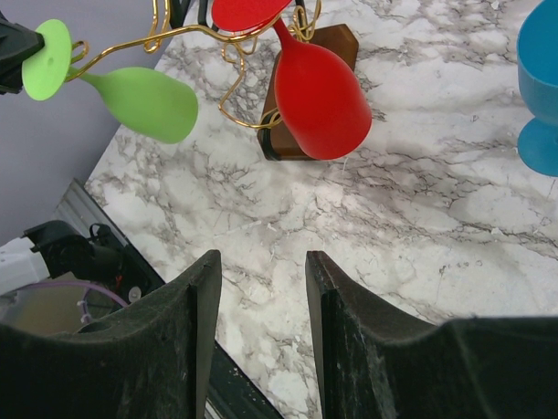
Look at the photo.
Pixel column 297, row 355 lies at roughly 43.6cm from the camera.
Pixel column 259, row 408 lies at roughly 44.1cm from the camera.
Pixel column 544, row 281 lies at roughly 33.3cm from the camera.
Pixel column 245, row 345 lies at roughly 47.7cm from the camera.
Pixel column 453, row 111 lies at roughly 42.2cm from the camera.
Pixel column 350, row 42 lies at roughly 51.1cm from the camera.
